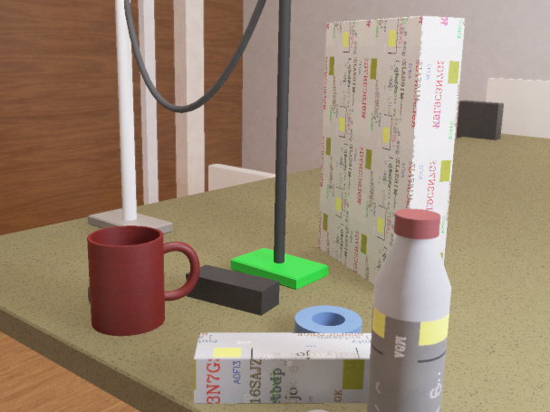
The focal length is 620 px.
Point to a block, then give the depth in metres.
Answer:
(236,290), 0.651 metres

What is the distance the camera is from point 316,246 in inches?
34.29

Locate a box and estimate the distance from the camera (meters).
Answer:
(281, 368), 0.474 meters

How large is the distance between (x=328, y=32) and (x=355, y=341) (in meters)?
0.441

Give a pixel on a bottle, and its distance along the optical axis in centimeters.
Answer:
(409,326), 40.2 centimeters

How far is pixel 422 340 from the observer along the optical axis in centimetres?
40.4

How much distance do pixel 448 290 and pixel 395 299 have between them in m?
0.038

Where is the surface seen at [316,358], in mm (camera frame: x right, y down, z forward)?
(32, 116, 473)

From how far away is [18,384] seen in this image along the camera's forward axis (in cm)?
203.1

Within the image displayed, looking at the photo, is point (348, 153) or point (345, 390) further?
point (348, 153)

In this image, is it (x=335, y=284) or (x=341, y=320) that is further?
(x=335, y=284)

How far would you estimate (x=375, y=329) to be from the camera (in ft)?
1.383

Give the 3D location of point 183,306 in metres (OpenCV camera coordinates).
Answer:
(-0.097, 0.106, 0.661)

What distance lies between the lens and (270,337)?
1.660 ft

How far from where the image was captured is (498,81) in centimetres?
219.6

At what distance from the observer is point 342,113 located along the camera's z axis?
2.526 feet

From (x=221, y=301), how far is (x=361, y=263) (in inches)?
7.42

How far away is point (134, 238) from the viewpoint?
2.095ft

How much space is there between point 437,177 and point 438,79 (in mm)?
103

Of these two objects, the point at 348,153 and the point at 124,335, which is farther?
the point at 348,153

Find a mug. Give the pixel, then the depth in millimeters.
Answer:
[132, 279], 580 millimeters
